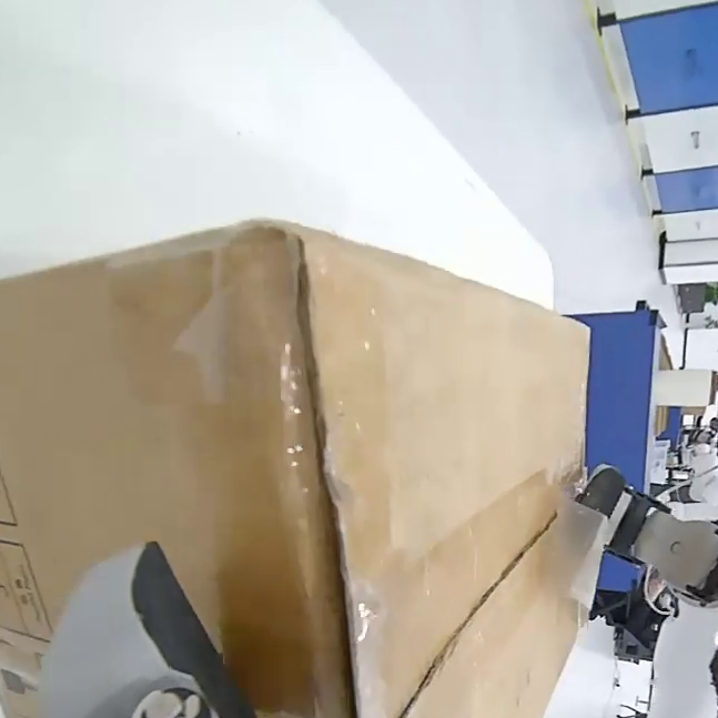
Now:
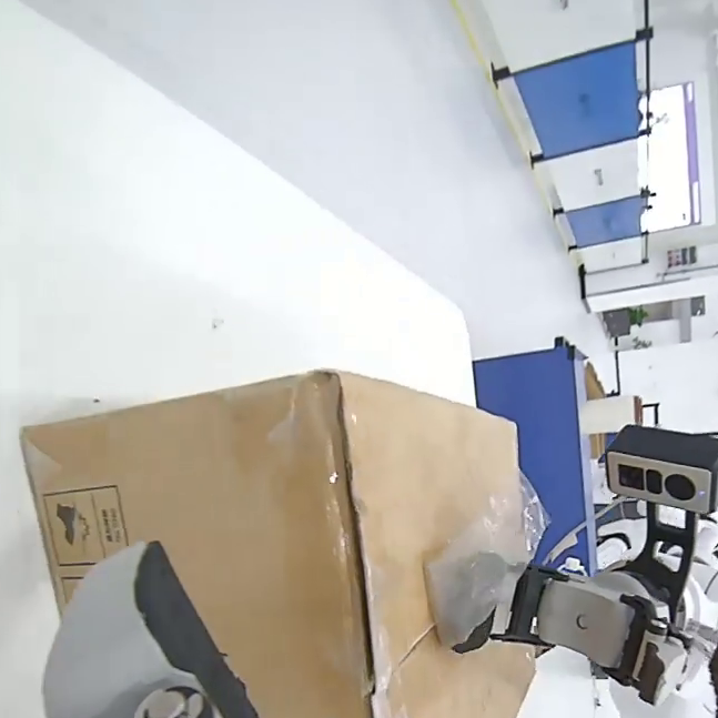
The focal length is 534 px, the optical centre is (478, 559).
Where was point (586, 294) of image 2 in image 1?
[664, 264]
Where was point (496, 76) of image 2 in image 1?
[601, 22]
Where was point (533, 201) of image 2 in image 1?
[622, 159]
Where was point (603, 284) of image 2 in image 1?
[683, 255]
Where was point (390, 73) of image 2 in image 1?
[493, 7]
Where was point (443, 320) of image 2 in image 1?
[531, 265]
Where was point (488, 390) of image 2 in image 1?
hidden
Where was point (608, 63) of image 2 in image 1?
out of view
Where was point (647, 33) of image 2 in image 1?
out of view
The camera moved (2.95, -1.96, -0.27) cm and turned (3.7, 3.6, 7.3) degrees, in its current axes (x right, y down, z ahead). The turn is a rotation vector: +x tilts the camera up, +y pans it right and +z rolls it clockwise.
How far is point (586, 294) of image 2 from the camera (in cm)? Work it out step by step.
Same point in image 1: (664, 264)
Lens distortion: small
With the camera's turn undone = (664, 264) rotated by (-3.7, -3.6, -7.3) degrees = (587, 294)
Parallax in x = 587 - 586 = 1 px, too small to triangulate
Depth: about 687.3 cm
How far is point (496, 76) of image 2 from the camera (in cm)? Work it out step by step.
Same point in image 1: (601, 22)
Lens distortion: too large to triangulate
Depth: about 352.6 cm
